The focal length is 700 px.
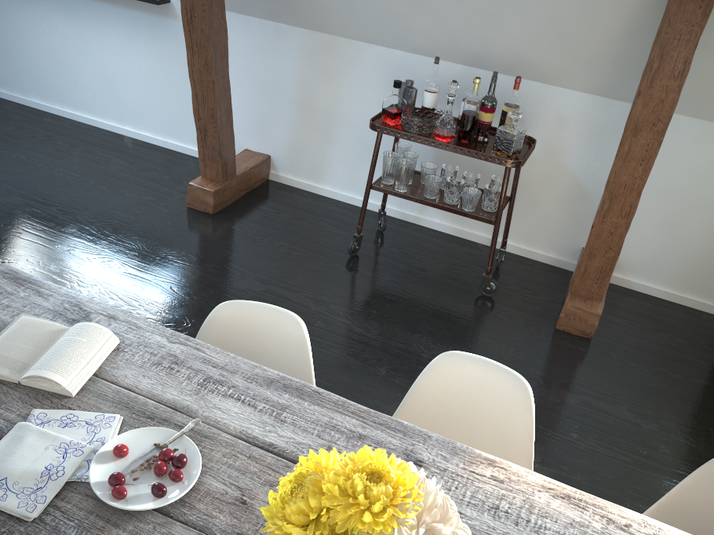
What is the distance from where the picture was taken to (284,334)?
1806 mm

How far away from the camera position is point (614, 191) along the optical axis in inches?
116

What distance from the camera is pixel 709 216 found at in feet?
11.2

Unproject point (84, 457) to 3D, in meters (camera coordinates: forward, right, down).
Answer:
(1.33, -0.52, 0.36)

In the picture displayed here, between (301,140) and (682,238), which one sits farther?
(301,140)

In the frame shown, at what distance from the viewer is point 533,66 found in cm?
337

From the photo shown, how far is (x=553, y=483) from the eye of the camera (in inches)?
56.3

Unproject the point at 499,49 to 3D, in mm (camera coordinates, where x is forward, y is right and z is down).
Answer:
(3356, 685, -1048)

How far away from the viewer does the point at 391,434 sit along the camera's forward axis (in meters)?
1.49

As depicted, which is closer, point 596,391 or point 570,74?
point 596,391

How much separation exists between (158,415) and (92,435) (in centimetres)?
14

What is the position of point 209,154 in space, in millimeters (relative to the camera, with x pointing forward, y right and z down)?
(3806, -803, -619)

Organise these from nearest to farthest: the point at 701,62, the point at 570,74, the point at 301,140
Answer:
the point at 701,62 → the point at 570,74 → the point at 301,140

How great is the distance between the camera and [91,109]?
473cm

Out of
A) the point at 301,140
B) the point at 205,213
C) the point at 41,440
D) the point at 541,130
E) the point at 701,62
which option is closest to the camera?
the point at 41,440

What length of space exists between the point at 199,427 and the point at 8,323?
0.58 m

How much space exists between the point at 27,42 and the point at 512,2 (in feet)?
11.0

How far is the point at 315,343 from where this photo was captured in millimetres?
3008

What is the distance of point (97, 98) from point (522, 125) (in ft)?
9.28

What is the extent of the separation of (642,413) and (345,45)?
2384 millimetres

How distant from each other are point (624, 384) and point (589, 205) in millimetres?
1037

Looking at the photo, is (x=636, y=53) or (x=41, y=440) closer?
(x=41, y=440)

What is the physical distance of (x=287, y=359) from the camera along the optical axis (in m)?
1.82
